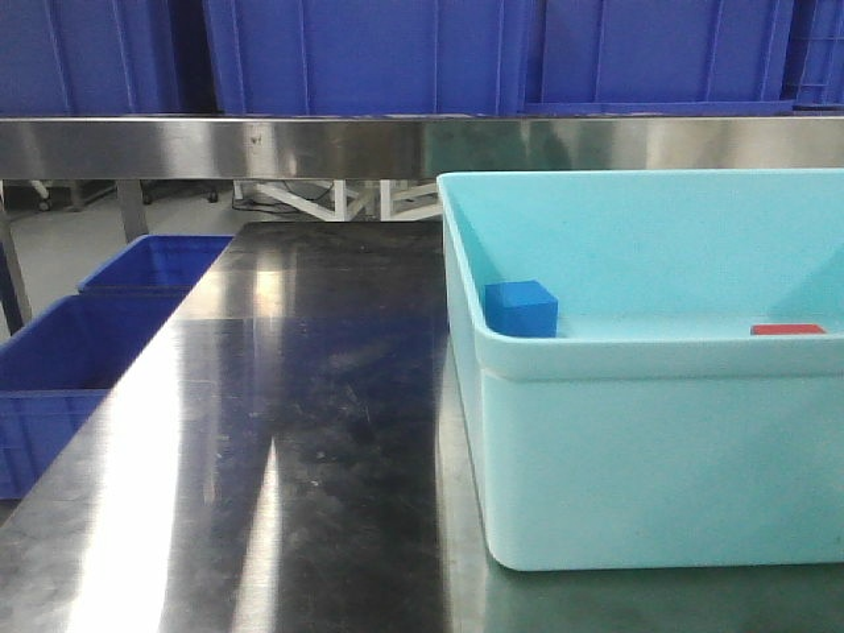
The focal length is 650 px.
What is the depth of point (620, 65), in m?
0.794
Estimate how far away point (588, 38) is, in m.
0.783
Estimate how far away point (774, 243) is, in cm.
43.2
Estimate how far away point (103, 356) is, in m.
1.135
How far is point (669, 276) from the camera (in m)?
0.438
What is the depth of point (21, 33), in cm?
65.2
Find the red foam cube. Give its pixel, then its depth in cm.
(764, 329), 44.1 cm
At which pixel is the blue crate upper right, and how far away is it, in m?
(583, 57), 0.785 m
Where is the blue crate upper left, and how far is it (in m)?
(58, 57), 0.658 m
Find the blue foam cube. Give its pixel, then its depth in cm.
(528, 307), 38.2 cm
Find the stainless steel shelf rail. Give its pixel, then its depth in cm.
(173, 148), 63.9 cm
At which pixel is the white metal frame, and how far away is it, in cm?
(336, 199), 288.5 cm
